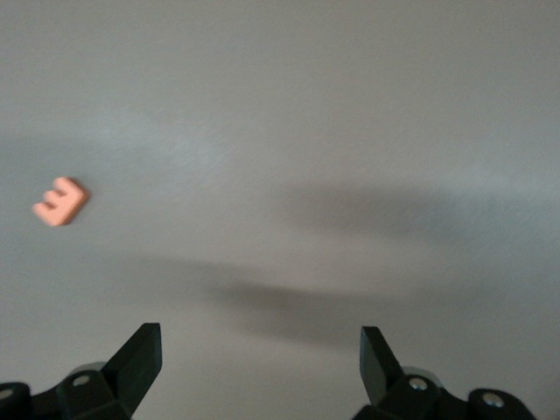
Q: How far is the spot at (101, 388) from me, looking through this camera in millimetres? Answer in JSON.
A: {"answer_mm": 101}
Q: Not the pixel distance, the real one: how far is the spot at (289, 151) from the spot at (402, 17) in millimetres? Answer in JSON.
A: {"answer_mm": 107}
Q: distance from camera to the spot at (278, 80) in millimetres? Answer in JSON.
A: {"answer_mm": 216}
Q: Quick one: depth of the spot at (429, 199) in millimetres? Answer in JSON.
A: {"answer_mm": 214}
Q: Depth reading at the spot at (68, 189) in millimetres? Answer in JSON.
A: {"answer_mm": 231}
Q: Next, the distance between the spot at (475, 282) and the spot at (278, 80). (in millimetres) Answer in JSON.
A: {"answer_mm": 181}
Q: From where this photo was taken, how far away is the spot at (289, 151) in millimetres? Answer in JSON.
A: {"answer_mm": 219}
Q: What's the camera's distance to the spot at (402, 17) in millimetres? Answer in JSON.
A: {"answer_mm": 207}
